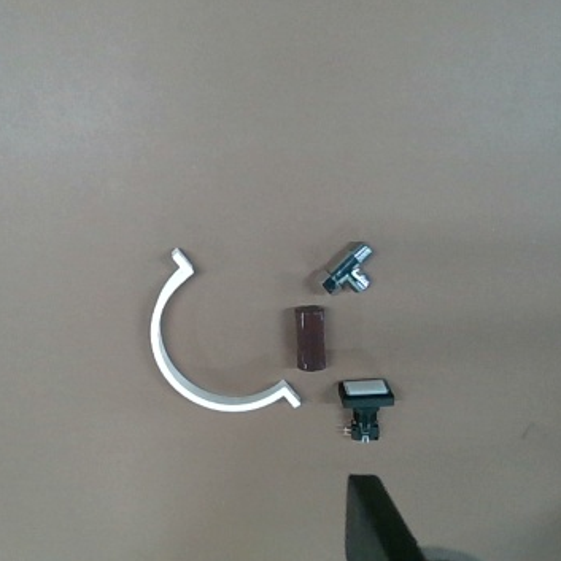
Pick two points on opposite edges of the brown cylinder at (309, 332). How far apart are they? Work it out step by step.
Physical size ≈ 6.5 cm
Edges: (308, 305), (311, 370)
Apparent size = √((311 − 308)² + (370 − 305)²) = 65 px
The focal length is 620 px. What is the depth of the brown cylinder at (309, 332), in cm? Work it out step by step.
Depth = focal length × physical size / apparent size = 620 × 6.5 / 65 = 62.0 cm
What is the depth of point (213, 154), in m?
0.60
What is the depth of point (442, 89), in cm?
58.2
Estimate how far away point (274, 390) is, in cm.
62.2
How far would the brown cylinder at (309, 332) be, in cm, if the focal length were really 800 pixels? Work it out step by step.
Depth = focal length × physical size / apparent size = 800 × 6.5 / 65 = 80.0 cm
